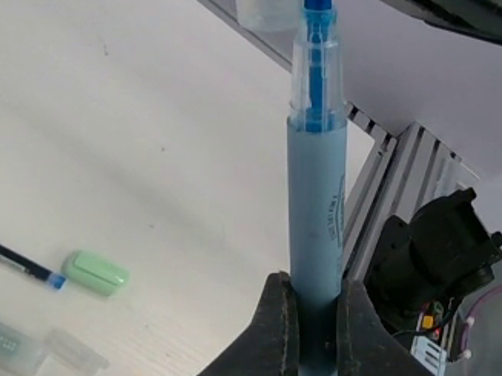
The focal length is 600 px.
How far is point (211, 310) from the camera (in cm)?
50.3
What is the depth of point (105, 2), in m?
0.637
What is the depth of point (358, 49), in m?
0.817
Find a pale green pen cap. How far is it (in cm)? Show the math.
Location: (88, 269)
Opposite edges: (67, 259), (121, 286)
Span in the image = √((121 - 67)² + (286 - 259)²) = 60 px
Physical span ≈ 4.3 cm
Distance from the camera = focal length · physical span / span in the image = 600 · 4.3 / 60 = 43.0 cm
